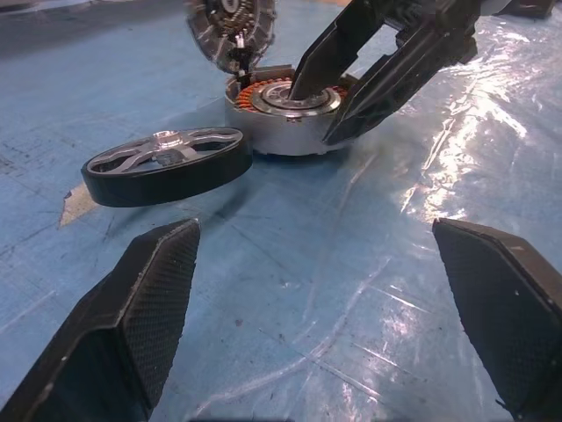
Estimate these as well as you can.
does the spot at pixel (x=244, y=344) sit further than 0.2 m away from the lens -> No
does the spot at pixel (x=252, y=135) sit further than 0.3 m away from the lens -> No
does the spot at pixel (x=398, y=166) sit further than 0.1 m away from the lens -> Yes
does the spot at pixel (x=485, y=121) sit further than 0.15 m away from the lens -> Yes
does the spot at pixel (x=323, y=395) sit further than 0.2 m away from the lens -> No
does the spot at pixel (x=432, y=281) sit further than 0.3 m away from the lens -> No
